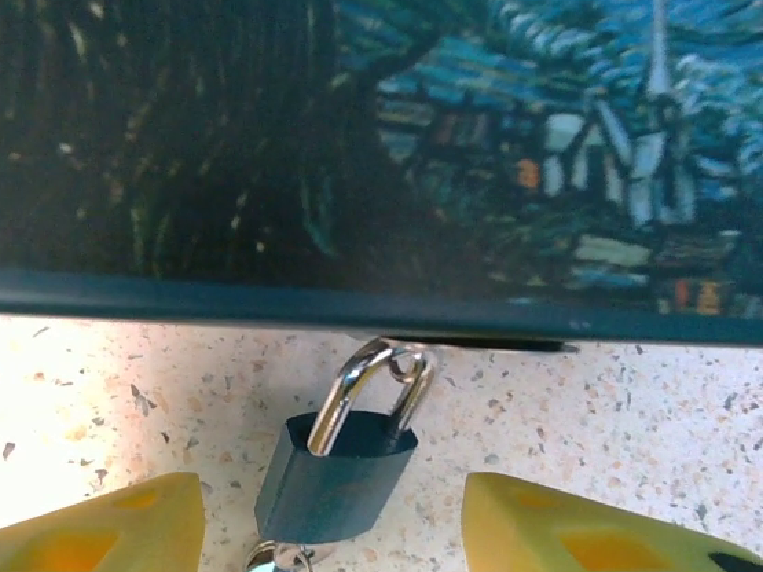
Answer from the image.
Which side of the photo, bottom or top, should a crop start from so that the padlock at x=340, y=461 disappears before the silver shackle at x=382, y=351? bottom
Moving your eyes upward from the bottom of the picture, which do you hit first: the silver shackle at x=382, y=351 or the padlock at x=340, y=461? the padlock
